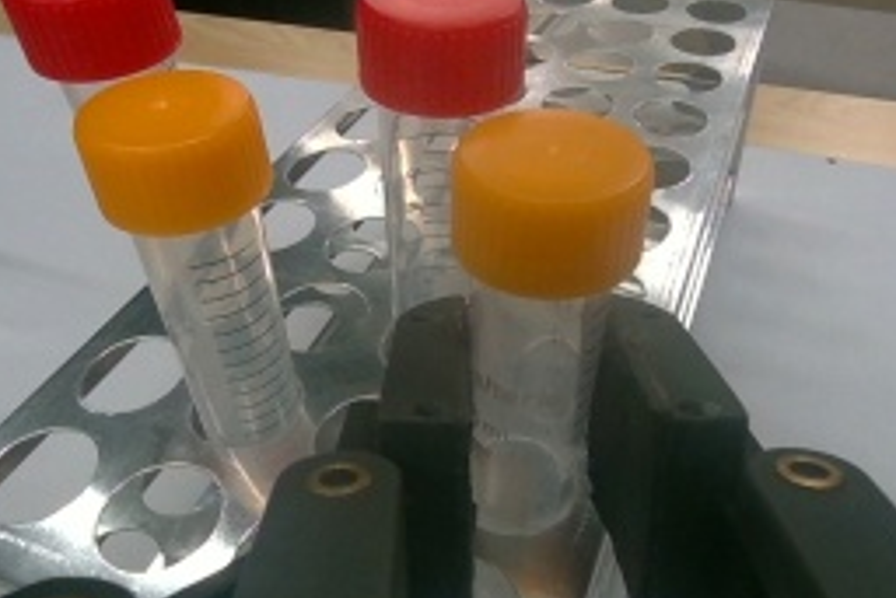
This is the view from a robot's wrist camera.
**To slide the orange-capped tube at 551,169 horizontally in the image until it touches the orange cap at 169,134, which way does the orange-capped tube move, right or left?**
Left.

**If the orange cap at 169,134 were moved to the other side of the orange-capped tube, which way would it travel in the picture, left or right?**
Right.

